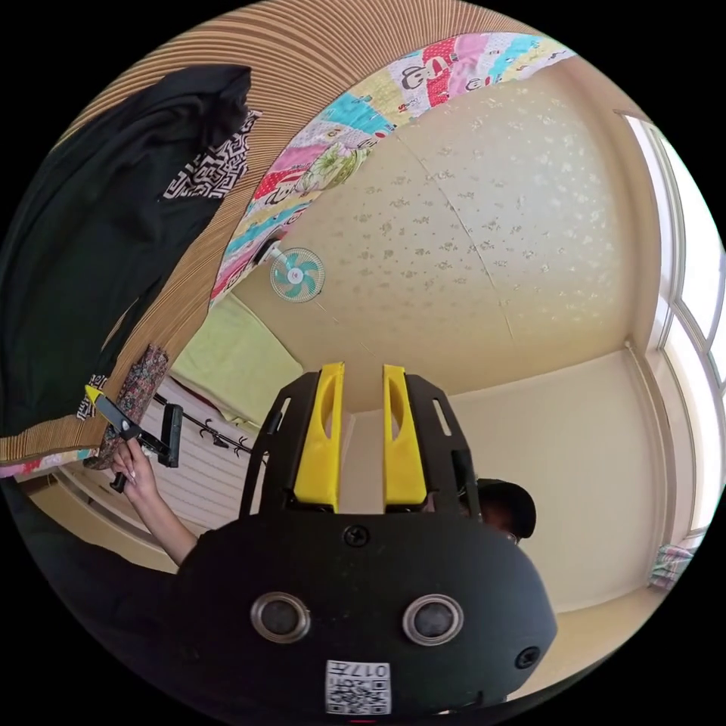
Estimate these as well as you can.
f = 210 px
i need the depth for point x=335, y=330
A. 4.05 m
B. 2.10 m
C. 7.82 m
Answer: B
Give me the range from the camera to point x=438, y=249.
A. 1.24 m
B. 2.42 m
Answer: A
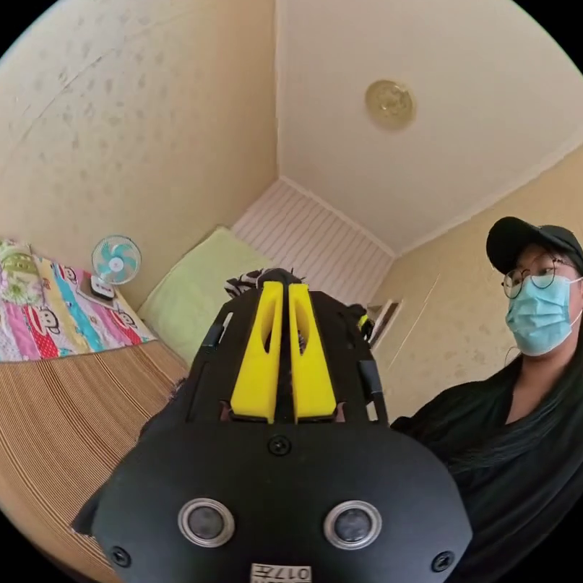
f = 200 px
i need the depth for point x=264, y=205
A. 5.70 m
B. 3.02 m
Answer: B
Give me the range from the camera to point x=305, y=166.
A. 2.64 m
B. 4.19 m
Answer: A
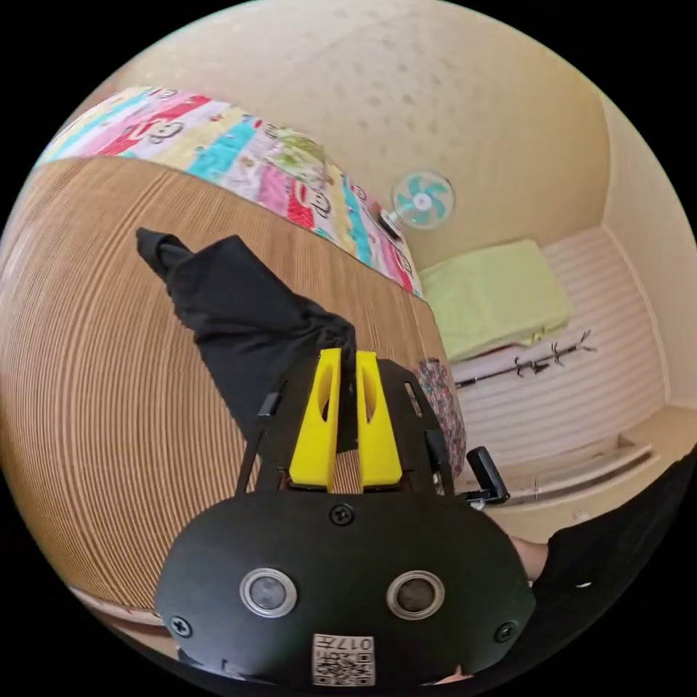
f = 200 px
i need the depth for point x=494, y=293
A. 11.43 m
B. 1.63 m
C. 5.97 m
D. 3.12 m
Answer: B
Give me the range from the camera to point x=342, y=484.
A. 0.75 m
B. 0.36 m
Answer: B
